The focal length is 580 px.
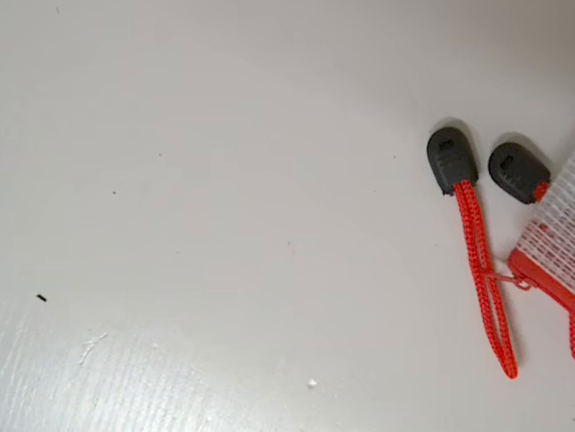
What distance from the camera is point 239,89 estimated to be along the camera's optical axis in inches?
8.39

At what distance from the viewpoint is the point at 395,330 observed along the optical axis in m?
0.205

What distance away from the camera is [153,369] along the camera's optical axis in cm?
22.5

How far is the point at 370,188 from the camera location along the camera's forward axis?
205 mm

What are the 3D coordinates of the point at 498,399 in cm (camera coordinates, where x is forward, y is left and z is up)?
(19.8, -7.7, -6.2)

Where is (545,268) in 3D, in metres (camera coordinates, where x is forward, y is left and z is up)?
(0.184, -0.087, -0.017)

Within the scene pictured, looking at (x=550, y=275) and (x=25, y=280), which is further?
(x=25, y=280)

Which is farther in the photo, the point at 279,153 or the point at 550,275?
the point at 279,153

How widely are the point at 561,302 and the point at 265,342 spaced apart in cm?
10.6

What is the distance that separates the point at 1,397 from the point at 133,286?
0.071 metres

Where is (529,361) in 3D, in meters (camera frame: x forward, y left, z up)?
(0.196, -0.087, -0.048)

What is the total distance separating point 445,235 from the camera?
20.0 cm

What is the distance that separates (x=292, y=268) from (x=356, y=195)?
3.4cm

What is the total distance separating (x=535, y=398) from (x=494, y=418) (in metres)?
0.016

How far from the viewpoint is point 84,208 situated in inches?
8.96

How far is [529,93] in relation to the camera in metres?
0.193

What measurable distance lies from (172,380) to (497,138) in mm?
146

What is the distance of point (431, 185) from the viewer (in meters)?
0.201

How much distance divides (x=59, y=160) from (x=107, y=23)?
0.164 ft

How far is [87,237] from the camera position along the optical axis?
0.228m
